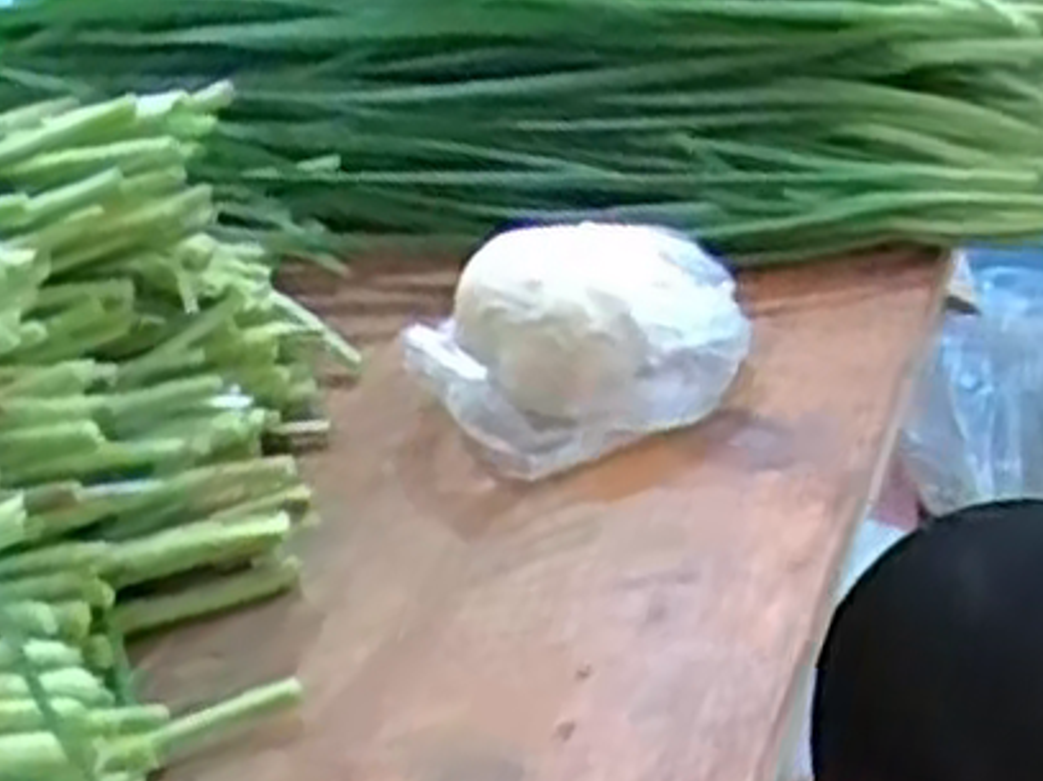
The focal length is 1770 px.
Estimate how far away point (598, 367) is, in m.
0.495
